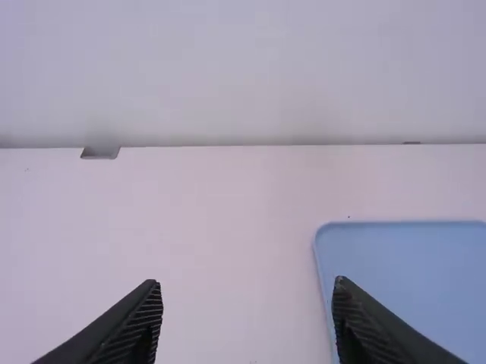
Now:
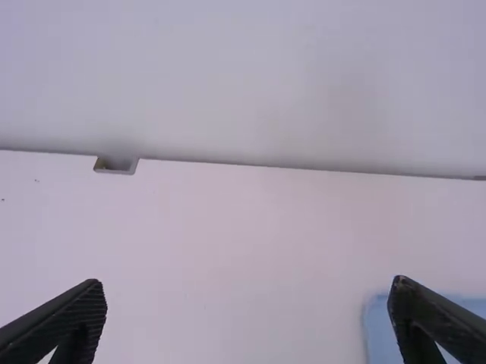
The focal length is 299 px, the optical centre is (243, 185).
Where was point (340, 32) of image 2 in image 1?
[270, 23]
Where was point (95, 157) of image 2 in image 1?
[81, 148]
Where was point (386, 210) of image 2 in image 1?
[330, 170]
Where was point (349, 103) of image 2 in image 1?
[288, 83]
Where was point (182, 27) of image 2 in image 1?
[152, 26]
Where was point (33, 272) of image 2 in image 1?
[27, 235]
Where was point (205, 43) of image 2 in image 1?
[170, 38]
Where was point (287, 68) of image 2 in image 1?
[235, 56]
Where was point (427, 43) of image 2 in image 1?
[334, 28]
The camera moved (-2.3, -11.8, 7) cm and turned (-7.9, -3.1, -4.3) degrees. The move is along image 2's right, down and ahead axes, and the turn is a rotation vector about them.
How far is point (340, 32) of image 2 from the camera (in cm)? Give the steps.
Match in image 1: (270, 23)
Lens distortion: small
With the camera's turn undone = (270, 23) rotated by (7.9, 3.1, 4.3) degrees = (305, -33)
Shift in y = -33 - 32 = -65 px
Pixels from centre = -33 - 185 = -218 px
Depth = (focal length · move down - pixels from centre · move ahead) / shift = (299 · (-11.8) - (-218) · 7) / (-65) = (-3528.2 - (-1526)) / (-65) = -2002.2 / (-65) = 30.8 cm
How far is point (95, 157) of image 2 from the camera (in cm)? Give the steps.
Match in image 1: (81, 148)
Lens distortion: small
With the camera's turn undone = (81, 148) rotated by (7.9, 3.1, 4.3) degrees = (102, 95)
Shift in y = 95 - 157 = -62 px
Pixels from centre = 95 - 185 = -90 px
Depth = (focal length · move down - pixels from centre · move ahead) / shift = (299 · (-11.8) - (-90) · 7) / (-62) = (-3528.2 - (-630)) / (-62) = -2898.2 / (-62) = 46.7 cm
